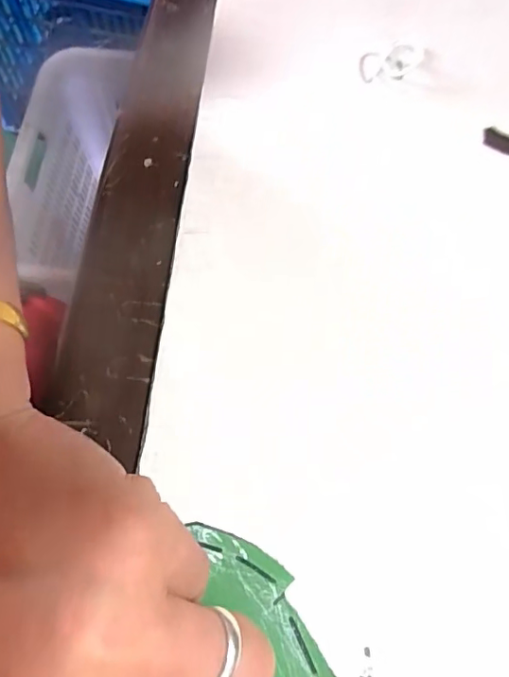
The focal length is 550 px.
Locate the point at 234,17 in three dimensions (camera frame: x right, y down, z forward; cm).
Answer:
(-1.1, -17.2, 29.1)

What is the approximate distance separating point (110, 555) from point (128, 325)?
12.6cm

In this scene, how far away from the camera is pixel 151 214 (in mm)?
255

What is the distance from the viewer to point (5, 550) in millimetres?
124

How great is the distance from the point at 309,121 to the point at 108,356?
15.3cm

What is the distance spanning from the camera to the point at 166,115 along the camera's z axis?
0.271 metres

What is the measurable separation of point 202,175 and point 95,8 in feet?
2.539

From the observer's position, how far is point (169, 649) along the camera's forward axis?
0.125 meters

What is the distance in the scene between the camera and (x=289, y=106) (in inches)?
10.76

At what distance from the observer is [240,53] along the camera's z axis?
0.282 metres

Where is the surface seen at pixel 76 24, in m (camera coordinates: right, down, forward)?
(-0.305, -0.537, 0.924)

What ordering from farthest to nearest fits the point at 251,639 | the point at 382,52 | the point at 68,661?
the point at 382,52
the point at 251,639
the point at 68,661

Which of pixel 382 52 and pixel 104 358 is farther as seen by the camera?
pixel 382 52

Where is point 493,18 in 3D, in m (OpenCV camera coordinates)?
(0.126, -0.169, 0.289)

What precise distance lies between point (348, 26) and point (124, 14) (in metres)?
0.719

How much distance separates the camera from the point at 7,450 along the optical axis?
0.458 feet

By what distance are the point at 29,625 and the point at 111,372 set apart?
0.389 ft

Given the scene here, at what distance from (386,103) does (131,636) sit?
0.257 meters

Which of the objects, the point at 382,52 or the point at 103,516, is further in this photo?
the point at 382,52

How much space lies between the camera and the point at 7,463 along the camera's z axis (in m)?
0.137

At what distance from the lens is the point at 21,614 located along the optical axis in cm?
11.8

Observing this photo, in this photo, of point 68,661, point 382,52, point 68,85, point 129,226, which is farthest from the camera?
point 68,85

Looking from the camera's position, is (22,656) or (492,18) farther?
(492,18)
